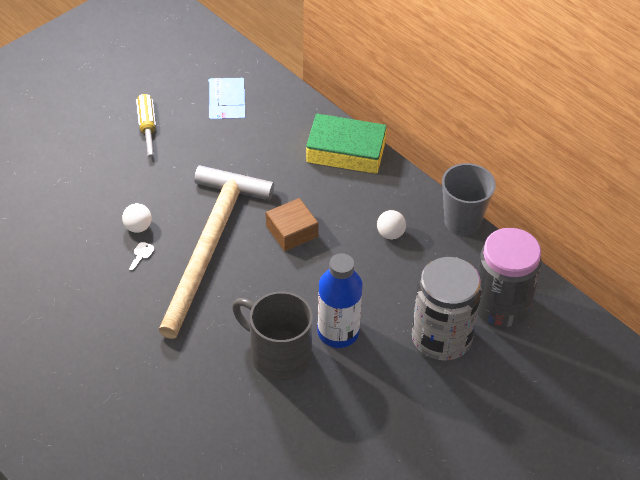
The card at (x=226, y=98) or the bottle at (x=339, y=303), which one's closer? The bottle
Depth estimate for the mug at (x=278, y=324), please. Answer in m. Approximately 1.71 metres
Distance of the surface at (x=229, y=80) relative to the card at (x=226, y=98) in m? Approximately 0.04 metres
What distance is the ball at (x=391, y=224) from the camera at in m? Approximately 1.80 metres
